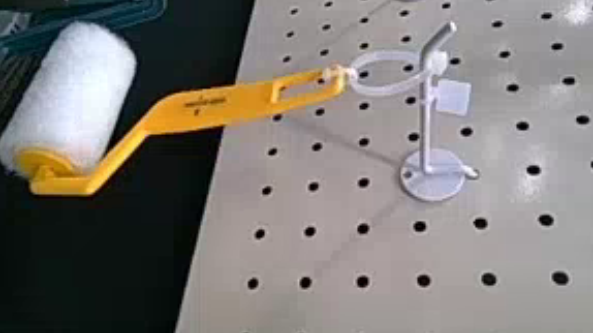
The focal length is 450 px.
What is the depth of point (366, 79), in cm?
29.6
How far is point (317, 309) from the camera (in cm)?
21.7
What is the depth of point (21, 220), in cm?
33.7
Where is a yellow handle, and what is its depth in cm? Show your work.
Location: (215, 106)
Endpoints: (31, 180), (340, 68)
Size in pixels = sqrt((340 - 31)**2 + (180 - 68)**2) = 329 px
True size ~ 14.2 cm
Distance from the camera = focal length * true size / size in pixels = 450 * 14.2 / 329 = 19.4 cm
